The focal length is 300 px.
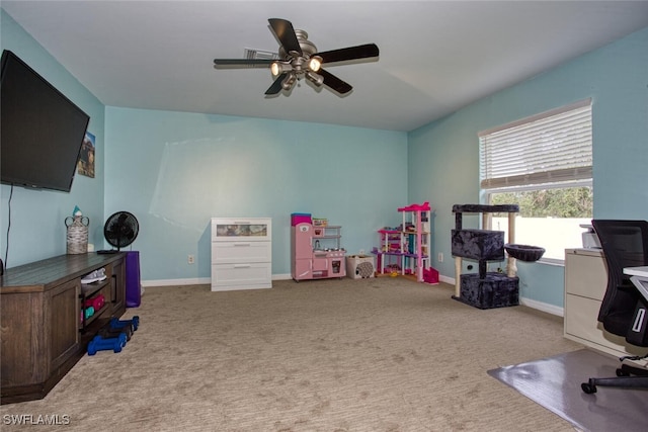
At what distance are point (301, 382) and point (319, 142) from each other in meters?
3.87

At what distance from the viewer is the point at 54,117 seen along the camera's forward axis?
2.35 m

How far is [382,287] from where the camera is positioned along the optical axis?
4.21 m

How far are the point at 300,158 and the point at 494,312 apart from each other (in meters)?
3.38

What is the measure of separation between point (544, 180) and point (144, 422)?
3.88 metres

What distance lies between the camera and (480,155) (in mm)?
3979

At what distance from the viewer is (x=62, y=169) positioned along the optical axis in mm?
2590

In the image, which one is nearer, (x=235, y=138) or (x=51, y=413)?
(x=51, y=413)

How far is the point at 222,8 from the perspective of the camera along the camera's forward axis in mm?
2170

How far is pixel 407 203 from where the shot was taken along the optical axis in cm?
549

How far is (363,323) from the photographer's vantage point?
9.25 ft

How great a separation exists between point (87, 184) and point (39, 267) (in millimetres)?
1719

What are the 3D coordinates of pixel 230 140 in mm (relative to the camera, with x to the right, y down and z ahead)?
(-1405, -1139, 4559)

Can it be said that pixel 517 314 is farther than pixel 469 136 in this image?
No

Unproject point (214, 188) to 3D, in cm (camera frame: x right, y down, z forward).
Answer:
(-162, -40, 449)

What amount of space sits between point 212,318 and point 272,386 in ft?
4.71

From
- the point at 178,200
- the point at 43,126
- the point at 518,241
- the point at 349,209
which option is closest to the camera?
the point at 43,126

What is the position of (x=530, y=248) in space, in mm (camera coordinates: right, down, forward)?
(2096, 330, 3092)

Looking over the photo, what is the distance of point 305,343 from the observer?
2.38 meters

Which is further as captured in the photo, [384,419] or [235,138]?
[235,138]

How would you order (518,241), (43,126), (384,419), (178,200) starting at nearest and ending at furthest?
1. (384,419)
2. (43,126)
3. (518,241)
4. (178,200)

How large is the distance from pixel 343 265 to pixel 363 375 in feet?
9.41

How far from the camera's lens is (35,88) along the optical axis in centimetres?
209
